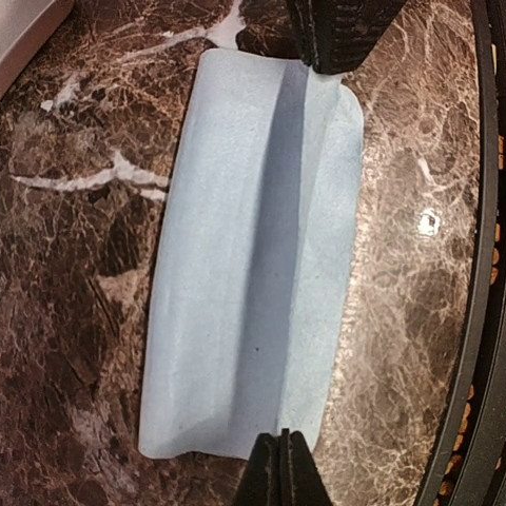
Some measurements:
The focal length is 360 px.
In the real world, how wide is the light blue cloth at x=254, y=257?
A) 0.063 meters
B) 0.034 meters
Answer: A) 0.063 meters
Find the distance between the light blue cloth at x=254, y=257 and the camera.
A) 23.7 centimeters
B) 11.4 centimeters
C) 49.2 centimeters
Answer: B) 11.4 centimeters
